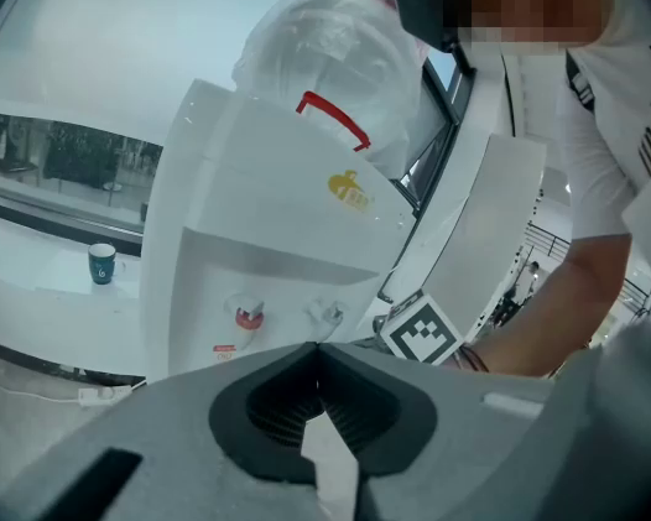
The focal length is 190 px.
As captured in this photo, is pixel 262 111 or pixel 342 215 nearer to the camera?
pixel 262 111

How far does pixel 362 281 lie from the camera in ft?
0.91

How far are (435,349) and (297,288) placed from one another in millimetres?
168

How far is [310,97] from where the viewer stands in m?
0.16

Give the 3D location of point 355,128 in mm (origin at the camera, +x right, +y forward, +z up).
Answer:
(40, 202, 165)

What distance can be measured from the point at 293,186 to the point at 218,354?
0.716 ft

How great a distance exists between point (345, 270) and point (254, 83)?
0.890 feet

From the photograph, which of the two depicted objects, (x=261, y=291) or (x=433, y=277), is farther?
(x=433, y=277)

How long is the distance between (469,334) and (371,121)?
134.6cm

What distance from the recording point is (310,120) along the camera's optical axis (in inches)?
4.67

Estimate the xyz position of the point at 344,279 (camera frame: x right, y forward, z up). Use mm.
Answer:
(28, 269, -27)

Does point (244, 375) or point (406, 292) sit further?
point (406, 292)

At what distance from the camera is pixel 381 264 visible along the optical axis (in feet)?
0.84

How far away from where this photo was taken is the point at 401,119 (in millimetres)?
240

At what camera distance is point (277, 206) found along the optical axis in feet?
0.45

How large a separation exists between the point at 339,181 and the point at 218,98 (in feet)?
0.37

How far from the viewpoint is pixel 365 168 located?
0.17 meters

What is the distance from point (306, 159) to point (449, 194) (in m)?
1.42

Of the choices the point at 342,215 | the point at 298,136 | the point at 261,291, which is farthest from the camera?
the point at 261,291

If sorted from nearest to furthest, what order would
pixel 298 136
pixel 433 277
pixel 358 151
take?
pixel 298 136 < pixel 358 151 < pixel 433 277

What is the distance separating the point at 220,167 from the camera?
0.10 meters

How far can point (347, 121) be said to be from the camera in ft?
0.63

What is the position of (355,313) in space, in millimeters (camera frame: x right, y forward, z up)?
(50, 303, -88)
